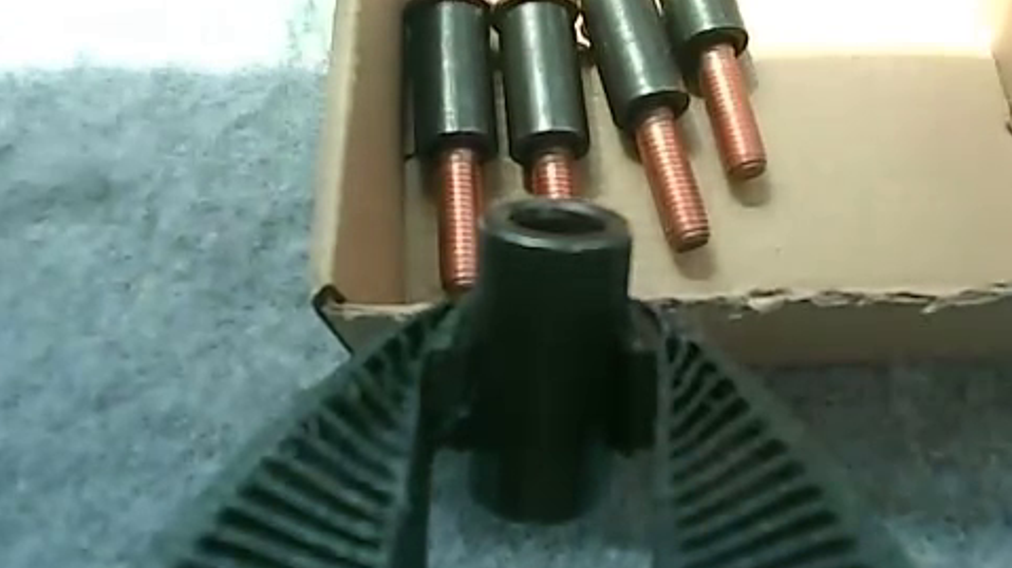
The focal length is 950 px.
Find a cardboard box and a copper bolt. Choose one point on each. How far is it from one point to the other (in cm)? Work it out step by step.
Cardboard box: at (991, 184), depth ≈ 21.6 cm
Copper bolt: at (683, 216), depth ≈ 19.9 cm
Gap across the image ≈ 7.1 cm
Depth gap = 21.6 - 19.9 = 1.7 cm
Straight-line distance = √(gap across the image² + depth gap²) = √(7.1² + 1.7²) = 7.3 cm
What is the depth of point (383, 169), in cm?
18.8
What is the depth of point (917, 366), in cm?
19.5
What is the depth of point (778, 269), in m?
0.204
